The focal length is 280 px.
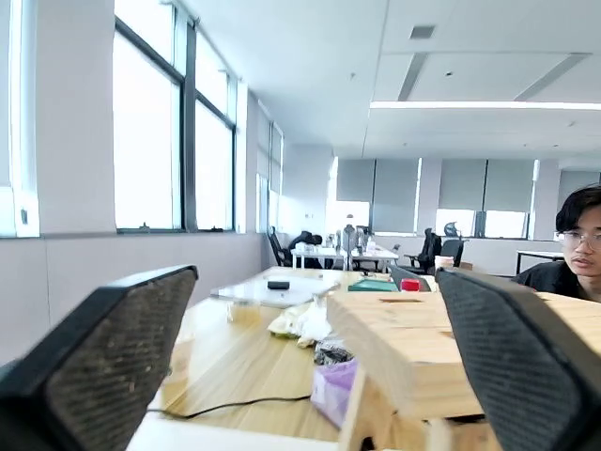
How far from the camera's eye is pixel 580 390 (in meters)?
0.04

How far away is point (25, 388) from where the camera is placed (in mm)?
43

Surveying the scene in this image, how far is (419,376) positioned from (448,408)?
0.02 m

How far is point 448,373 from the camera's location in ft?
0.42

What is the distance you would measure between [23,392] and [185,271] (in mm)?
44

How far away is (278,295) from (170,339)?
39.46 inches

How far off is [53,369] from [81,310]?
0.046 ft

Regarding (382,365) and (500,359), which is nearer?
(500,359)

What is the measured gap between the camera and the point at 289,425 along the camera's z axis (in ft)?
1.36

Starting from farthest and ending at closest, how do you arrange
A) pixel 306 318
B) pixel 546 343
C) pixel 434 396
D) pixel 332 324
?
pixel 306 318 > pixel 332 324 > pixel 434 396 > pixel 546 343

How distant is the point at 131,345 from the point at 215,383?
1.689 ft

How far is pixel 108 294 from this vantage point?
0.06 metres

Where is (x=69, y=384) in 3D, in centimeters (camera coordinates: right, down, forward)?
(-4.2, 2.4, 4.9)

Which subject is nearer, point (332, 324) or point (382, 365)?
point (382, 365)

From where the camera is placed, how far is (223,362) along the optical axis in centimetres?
58.4

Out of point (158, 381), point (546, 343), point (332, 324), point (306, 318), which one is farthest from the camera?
point (306, 318)

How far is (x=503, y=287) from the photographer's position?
0.06 metres

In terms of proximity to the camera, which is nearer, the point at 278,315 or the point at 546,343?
the point at 546,343

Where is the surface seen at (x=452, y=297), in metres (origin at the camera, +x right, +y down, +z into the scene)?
(0.040, 0.014, 0.081)

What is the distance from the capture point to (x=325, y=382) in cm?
45.6

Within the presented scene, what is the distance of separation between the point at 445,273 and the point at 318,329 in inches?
26.29

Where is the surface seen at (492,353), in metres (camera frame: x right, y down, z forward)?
(0.041, 0.024, 0.064)

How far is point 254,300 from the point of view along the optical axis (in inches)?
33.69
